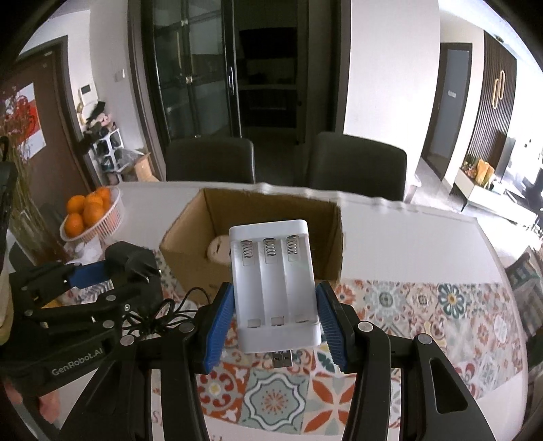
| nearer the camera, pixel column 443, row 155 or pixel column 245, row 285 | pixel column 245, row 285 |
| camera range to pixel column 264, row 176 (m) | 1.99 |
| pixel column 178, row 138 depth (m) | 1.53 |
